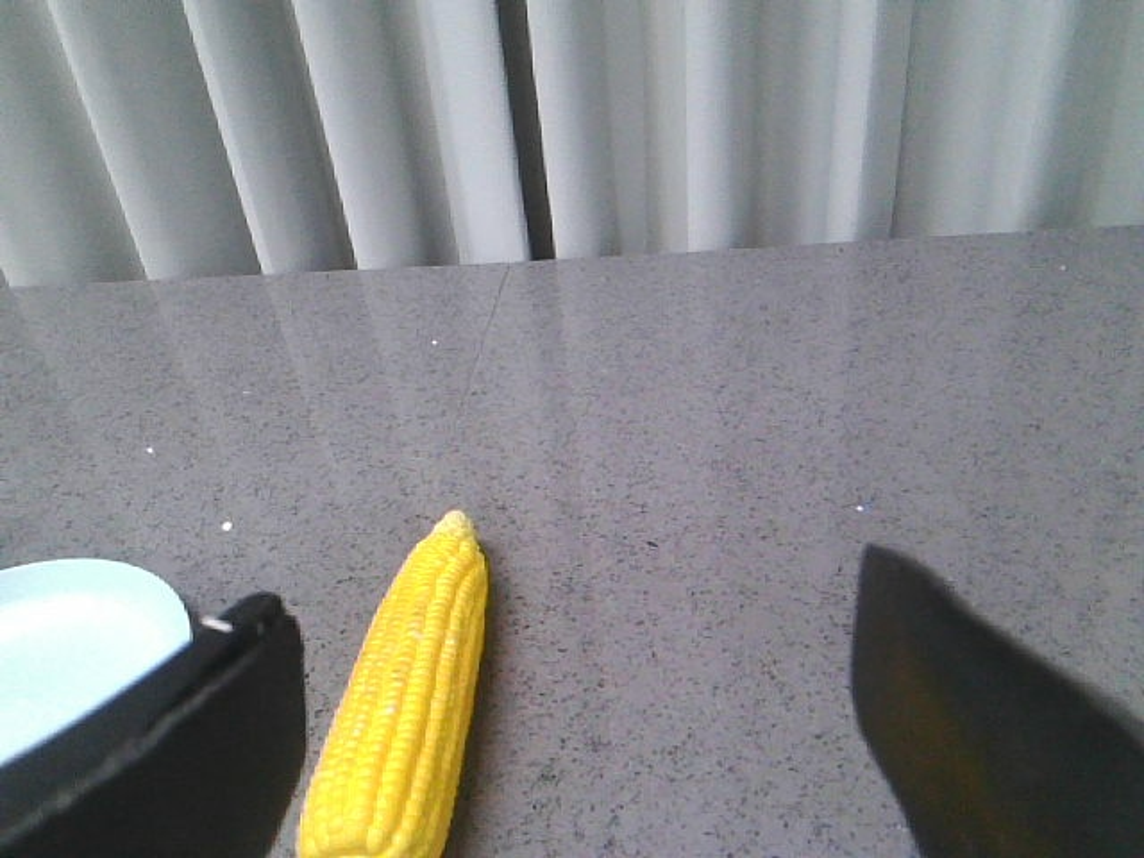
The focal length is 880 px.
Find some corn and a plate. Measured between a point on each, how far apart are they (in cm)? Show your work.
Corn: pixel (383, 787), depth ≈ 28.5 cm
Plate: pixel (84, 624), depth ≈ 42.2 cm
Gap across the image ≈ 17.1 cm
Depth gap = 42.2 − 28.5 = 13.7 cm
Total distance = √(gap across the image² + depth gap²) = √(17.1² + 13.7²) = 21.9 cm
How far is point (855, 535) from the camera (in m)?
0.43
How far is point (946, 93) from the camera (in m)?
0.68
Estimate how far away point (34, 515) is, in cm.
50.8
